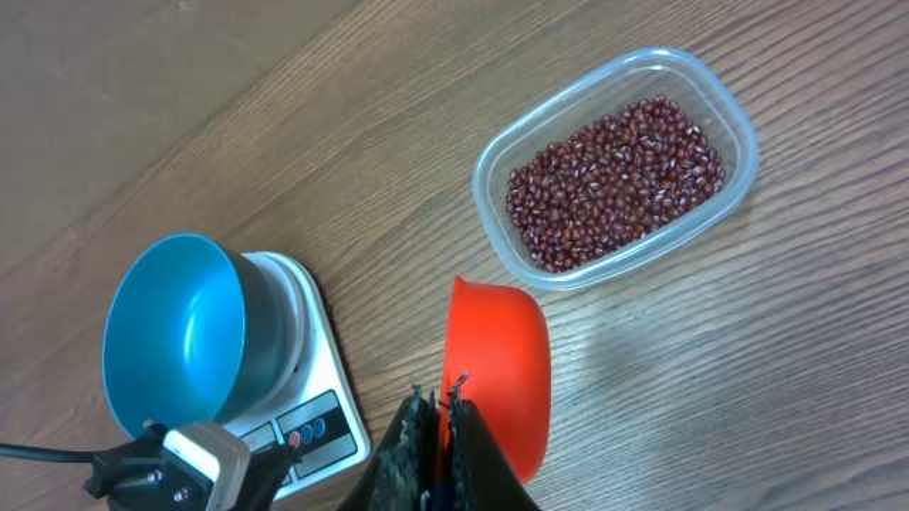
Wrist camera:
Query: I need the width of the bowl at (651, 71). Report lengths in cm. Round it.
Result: The bowl at (651, 71): about 16 centimetres.
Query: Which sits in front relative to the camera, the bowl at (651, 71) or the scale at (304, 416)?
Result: The bowl is closest.
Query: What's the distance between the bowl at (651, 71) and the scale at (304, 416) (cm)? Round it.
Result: About 37 centimetres.
